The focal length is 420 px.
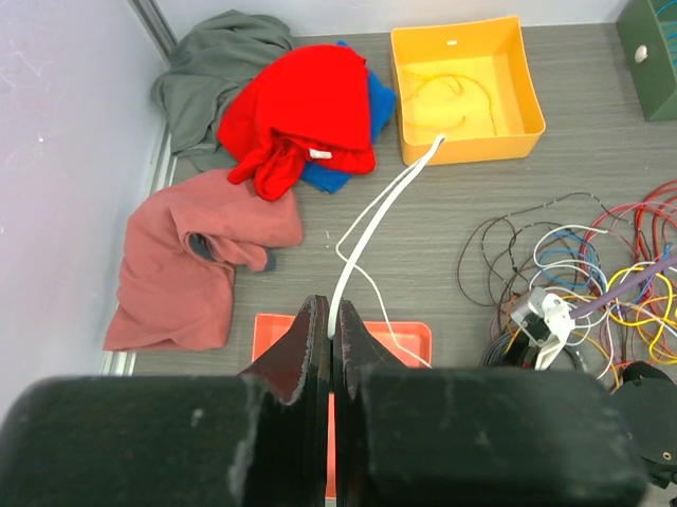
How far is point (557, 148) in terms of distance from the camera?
0.580 m

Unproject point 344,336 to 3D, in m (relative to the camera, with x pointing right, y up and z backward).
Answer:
(0.001, -0.020, -0.101)

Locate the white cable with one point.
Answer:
[378, 220]

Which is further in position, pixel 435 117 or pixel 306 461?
pixel 435 117

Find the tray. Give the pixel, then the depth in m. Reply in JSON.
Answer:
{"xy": [406, 339], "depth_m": 0.510}

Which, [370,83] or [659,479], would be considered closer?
[659,479]

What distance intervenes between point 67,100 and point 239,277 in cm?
30.2

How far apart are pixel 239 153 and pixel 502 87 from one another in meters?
0.405

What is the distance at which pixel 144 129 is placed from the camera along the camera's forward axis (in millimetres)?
662

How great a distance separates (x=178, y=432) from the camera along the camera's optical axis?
0.031 meters

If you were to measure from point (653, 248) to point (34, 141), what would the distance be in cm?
75.0

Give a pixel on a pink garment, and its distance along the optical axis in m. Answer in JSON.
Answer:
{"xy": [190, 263], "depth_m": 0.521}

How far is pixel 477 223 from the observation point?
0.554 m

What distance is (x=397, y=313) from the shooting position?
52.3 cm

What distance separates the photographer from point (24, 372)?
454mm

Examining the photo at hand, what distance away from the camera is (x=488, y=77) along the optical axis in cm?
63.1

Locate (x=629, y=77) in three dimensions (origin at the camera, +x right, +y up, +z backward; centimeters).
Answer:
(43.1, 26.5, -60.9)

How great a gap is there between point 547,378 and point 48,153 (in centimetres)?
58.4

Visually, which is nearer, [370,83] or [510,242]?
[510,242]

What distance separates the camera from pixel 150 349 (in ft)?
1.746
